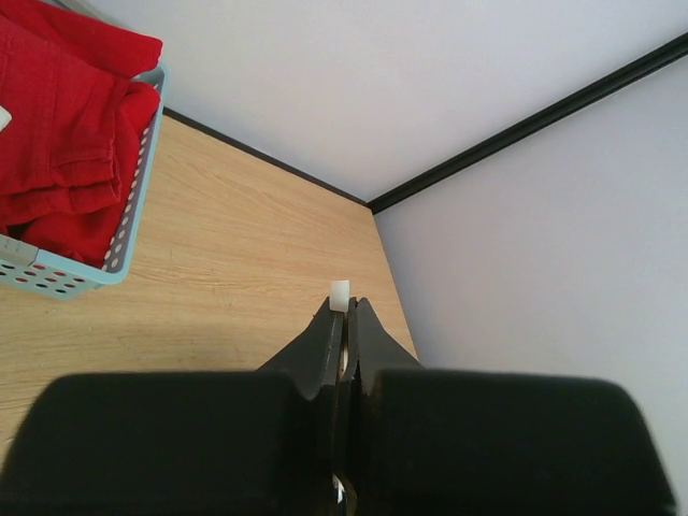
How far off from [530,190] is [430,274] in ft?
0.950

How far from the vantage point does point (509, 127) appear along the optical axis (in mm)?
916

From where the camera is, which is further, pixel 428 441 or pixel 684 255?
pixel 684 255

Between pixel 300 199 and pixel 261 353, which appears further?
pixel 300 199

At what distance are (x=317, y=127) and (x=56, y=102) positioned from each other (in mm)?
443

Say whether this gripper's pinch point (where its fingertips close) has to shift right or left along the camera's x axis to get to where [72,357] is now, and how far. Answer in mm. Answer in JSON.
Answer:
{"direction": "left", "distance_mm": 229}

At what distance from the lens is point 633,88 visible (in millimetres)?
809

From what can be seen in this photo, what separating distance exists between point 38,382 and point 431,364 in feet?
2.655

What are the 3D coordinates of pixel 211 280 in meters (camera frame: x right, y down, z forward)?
(-0.167, 0.026, 0.527)

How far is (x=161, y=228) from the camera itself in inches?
19.47

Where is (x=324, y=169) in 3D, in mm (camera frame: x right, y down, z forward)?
(-43, -190, 894)

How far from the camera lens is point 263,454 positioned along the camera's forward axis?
0.106ft

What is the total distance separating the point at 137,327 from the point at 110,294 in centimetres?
4.2

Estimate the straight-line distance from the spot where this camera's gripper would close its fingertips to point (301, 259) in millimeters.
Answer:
563

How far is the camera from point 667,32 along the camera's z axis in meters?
0.745

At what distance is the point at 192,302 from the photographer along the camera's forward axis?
0.489 m

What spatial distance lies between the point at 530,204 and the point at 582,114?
206 millimetres

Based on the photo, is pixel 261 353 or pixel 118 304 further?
pixel 261 353

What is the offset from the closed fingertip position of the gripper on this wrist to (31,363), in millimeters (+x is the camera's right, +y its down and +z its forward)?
(-245, 66, 185)

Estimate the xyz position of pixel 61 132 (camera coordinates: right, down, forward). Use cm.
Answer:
(-25.6, -11.4, 37.7)

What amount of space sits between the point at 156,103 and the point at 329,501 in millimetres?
456

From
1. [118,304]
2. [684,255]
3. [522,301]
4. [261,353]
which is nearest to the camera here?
[118,304]

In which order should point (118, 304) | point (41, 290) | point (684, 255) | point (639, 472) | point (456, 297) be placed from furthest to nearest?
point (456, 297) > point (684, 255) > point (118, 304) > point (41, 290) > point (639, 472)

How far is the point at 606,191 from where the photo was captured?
81.9cm

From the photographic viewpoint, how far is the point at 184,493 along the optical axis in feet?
0.095

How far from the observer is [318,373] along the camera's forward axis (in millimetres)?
79

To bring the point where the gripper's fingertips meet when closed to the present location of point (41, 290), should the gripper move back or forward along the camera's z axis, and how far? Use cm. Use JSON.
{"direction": "forward", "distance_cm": 19.9}
